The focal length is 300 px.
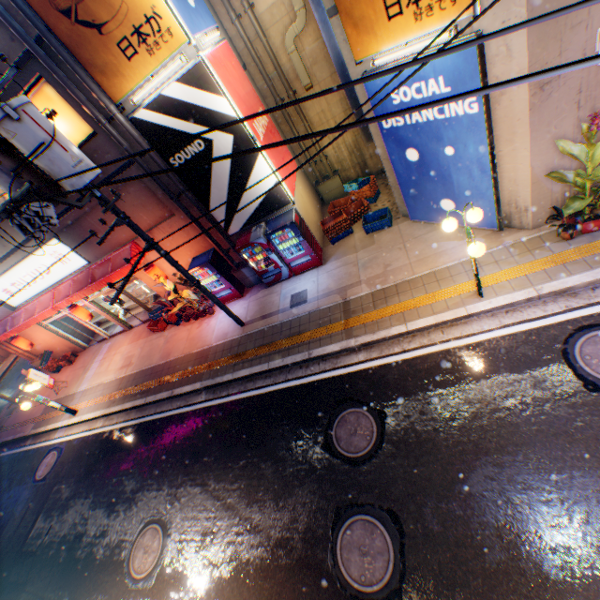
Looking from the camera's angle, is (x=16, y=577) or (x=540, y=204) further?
(x=16, y=577)

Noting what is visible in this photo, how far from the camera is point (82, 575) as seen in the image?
804cm

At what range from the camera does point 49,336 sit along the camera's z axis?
16234mm

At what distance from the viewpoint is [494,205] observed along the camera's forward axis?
7250mm

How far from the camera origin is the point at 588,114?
18.2 ft

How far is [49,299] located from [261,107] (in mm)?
12257

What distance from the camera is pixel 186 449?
8930 millimetres

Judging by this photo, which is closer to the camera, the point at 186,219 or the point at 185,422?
the point at 185,422

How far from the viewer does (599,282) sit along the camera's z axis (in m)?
6.03

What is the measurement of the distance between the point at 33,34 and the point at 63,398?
47.8 ft

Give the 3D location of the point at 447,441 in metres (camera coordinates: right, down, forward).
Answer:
(2.81, 2.69, 5.71)

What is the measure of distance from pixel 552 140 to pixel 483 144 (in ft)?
3.89

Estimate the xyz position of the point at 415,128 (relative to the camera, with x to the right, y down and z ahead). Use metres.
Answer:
(2.73, -4.04, 7.08)

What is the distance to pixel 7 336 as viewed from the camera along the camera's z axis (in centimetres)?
1463

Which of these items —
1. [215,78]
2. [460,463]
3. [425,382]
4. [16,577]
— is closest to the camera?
[460,463]

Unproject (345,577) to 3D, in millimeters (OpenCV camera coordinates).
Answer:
(792, 4839, 5223)

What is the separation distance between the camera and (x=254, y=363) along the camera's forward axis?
30.9 ft

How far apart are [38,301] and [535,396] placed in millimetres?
18182

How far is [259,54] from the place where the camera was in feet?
32.7

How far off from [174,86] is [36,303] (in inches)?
485

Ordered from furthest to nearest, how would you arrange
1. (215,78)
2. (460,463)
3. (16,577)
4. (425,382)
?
(16,577) → (215,78) → (425,382) → (460,463)

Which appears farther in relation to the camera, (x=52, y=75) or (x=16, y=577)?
(x=16, y=577)

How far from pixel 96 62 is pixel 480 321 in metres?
11.0
